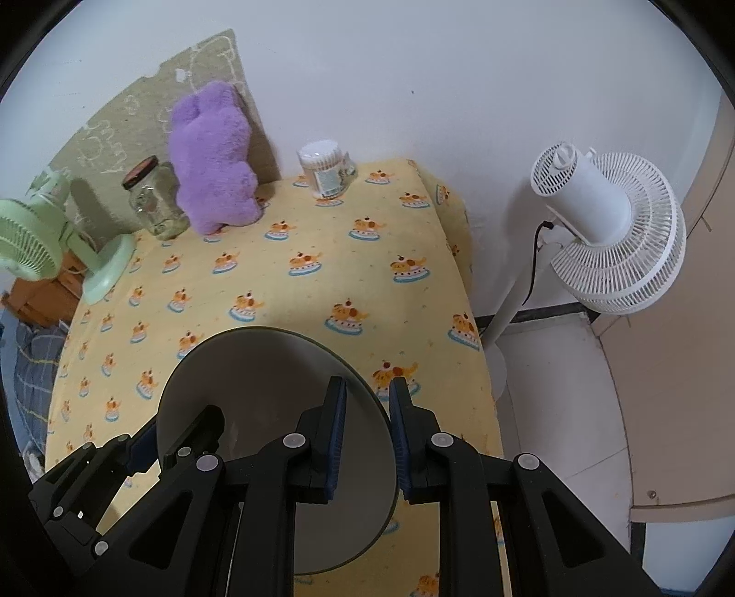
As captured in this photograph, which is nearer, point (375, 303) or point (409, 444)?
point (409, 444)

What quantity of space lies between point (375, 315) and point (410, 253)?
8.3cm

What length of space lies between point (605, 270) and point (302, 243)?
0.43 m

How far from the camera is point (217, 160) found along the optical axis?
0.28m

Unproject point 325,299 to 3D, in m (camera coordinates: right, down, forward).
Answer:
(-0.039, -0.016, 0.281)

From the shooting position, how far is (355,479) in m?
0.11

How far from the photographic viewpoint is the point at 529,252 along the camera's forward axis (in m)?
0.62

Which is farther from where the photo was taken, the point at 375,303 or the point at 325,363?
the point at 375,303

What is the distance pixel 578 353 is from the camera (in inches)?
35.00

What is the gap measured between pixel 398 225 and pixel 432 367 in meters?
0.17

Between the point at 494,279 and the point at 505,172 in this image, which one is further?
the point at 494,279

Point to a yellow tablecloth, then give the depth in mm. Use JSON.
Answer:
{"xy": [321, 294], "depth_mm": 285}

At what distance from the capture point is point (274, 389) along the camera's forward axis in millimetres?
135

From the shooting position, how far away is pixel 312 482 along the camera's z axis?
0.07 m

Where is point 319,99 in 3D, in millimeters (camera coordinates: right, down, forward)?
(-65, -306, 313)

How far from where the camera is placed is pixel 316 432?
8.4 cm

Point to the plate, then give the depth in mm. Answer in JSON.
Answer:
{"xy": [257, 394], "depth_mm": 136}

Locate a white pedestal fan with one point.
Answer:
(611,239)

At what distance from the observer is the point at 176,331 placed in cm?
28.9

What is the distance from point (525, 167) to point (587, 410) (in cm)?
90.7
